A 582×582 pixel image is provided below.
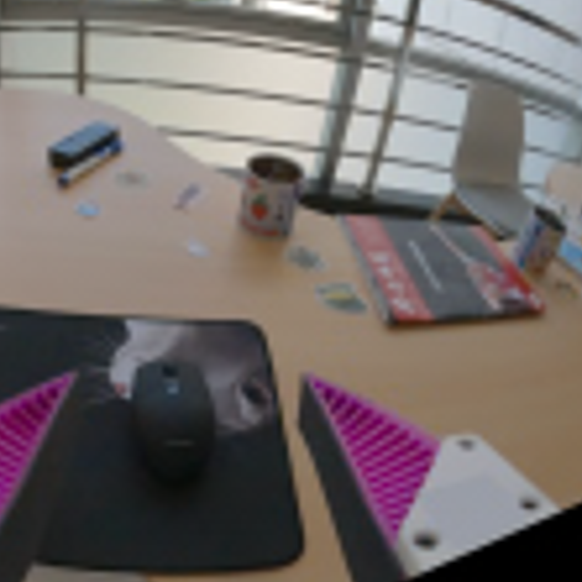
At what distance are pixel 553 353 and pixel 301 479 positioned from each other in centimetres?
38.9

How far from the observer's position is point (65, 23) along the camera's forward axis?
4.674ft

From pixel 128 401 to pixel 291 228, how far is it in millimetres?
315

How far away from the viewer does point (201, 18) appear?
152.4 cm

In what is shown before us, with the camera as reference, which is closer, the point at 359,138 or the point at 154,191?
the point at 154,191

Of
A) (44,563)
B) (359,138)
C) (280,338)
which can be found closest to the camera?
(44,563)

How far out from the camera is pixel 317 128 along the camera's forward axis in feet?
6.278

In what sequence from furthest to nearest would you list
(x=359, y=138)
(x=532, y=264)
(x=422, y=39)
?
(x=359, y=138) > (x=422, y=39) > (x=532, y=264)

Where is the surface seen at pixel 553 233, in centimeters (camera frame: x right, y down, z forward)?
(41.0, -6.6, 61.5)

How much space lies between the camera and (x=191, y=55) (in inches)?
62.91

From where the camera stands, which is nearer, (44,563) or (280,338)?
(44,563)

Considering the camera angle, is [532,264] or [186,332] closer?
[186,332]

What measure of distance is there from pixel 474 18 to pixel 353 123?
75.7 centimetres

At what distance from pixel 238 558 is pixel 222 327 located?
9.04 inches

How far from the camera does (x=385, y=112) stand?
6.031 ft

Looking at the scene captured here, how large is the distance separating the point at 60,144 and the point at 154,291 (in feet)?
1.011

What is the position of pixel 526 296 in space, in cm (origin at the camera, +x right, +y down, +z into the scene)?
(34.7, 2.2, 60.3)

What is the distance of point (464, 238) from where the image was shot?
68.3 centimetres

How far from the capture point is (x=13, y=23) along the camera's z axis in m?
1.377

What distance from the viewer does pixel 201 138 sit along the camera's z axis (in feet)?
6.032

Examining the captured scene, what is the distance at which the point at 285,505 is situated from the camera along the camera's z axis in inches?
12.91

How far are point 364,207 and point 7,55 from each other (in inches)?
68.08

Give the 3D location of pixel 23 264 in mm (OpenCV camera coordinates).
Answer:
(-288, -21, 440)
